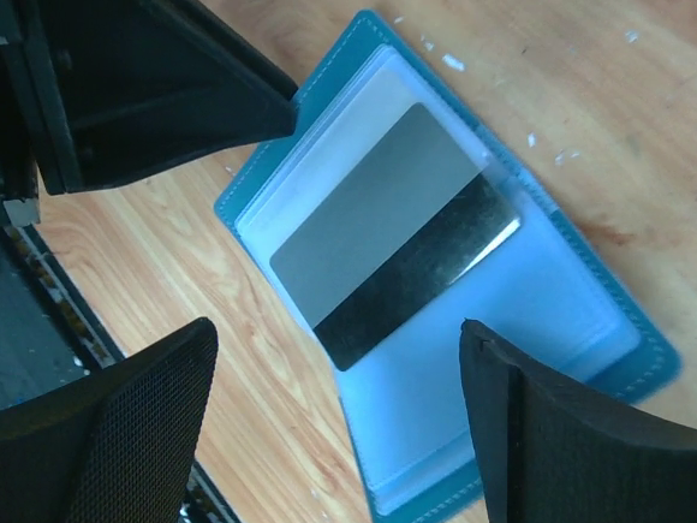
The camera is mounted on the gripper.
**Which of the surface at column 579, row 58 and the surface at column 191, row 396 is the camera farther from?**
the surface at column 579, row 58

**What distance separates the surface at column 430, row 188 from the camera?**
16.9 cm

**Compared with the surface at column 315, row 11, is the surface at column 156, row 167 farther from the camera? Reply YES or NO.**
NO

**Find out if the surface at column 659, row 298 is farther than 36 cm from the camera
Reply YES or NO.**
NO

